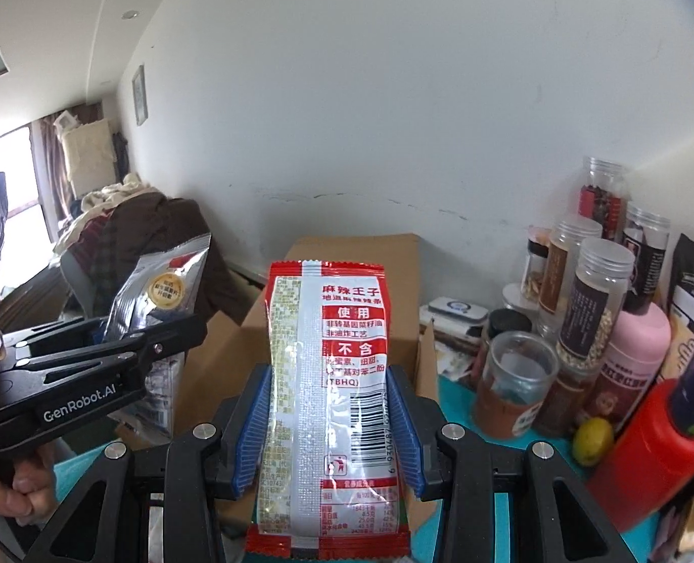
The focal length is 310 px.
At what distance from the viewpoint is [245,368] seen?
0.397 metres

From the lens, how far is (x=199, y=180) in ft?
3.588

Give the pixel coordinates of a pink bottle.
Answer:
(634,342)

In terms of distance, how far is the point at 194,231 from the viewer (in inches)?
31.67

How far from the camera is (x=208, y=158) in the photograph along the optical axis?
978 millimetres

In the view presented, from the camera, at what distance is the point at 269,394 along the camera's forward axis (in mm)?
104

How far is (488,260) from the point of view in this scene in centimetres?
45.6

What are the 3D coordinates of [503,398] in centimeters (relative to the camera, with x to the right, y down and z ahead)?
(15.7, 11.4, 26.6)

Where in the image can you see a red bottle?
(648, 458)

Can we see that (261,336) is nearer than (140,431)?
No

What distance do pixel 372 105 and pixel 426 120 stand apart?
0.366ft

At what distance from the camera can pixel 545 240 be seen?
1.115 ft

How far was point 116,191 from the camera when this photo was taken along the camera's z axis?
1708 millimetres

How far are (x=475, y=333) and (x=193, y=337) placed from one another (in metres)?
0.399

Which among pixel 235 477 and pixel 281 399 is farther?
pixel 281 399

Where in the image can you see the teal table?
(502, 543)

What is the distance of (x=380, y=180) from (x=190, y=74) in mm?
933

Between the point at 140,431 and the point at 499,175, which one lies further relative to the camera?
the point at 499,175

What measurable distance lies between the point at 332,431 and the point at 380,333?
44 millimetres

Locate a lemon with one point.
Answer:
(594, 439)

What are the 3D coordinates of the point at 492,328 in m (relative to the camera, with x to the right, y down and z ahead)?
(0.176, 0.056, 0.345)

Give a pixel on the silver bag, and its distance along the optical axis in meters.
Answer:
(158, 308), 0.146 meters
